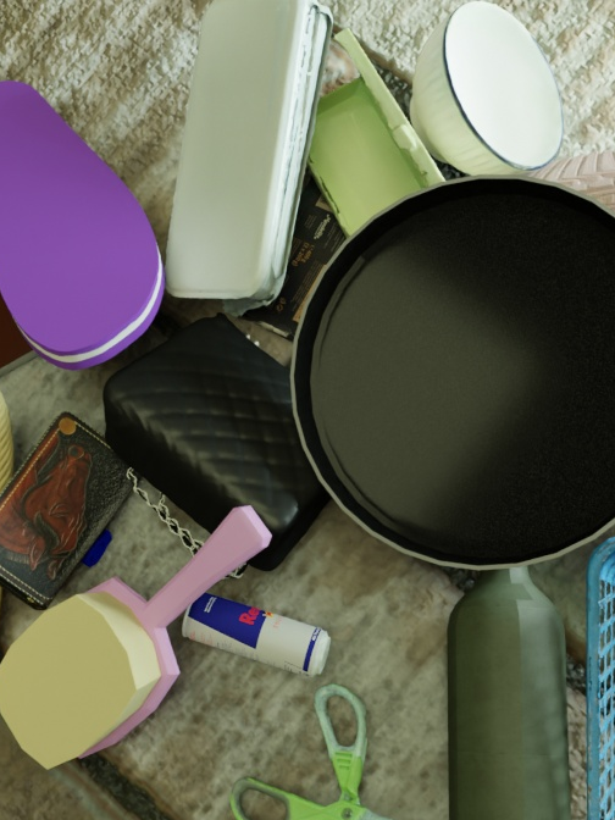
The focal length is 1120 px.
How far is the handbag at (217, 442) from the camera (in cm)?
75.1
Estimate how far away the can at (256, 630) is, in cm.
73.5
